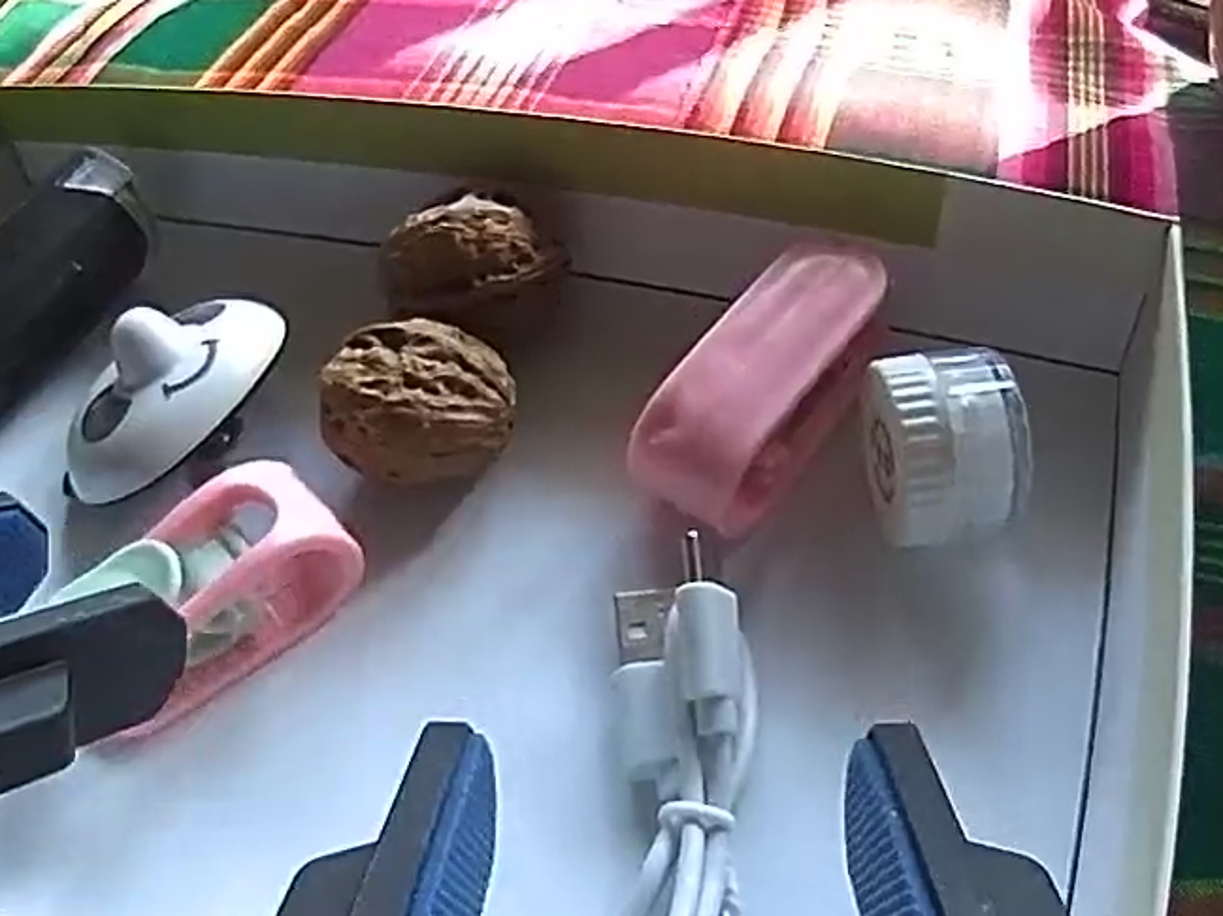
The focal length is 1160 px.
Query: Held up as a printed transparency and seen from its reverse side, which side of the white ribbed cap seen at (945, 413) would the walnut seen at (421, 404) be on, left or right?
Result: Right
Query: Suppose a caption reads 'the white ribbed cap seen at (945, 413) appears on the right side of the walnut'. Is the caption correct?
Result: Yes
